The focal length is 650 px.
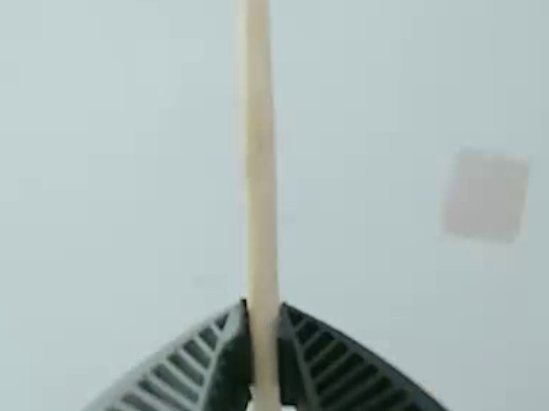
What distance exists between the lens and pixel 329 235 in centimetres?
43.8

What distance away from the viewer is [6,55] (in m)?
0.411

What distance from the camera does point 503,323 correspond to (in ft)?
1.482

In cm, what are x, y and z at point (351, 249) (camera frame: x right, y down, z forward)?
(5.2, 3.0, 44.0)

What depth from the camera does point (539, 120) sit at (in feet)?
1.413

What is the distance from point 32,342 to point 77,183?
0.358ft

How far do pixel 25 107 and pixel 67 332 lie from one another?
146 mm

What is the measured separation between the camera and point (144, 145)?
42.1cm

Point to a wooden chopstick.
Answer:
[258,143]

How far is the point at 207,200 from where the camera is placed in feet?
1.406

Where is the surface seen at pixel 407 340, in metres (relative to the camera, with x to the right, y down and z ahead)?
(0.093, 0.095, 0.450)

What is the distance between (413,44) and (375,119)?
5.4cm

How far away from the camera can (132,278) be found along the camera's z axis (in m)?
0.434

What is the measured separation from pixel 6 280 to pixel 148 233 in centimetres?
9.4

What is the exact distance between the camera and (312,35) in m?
0.417
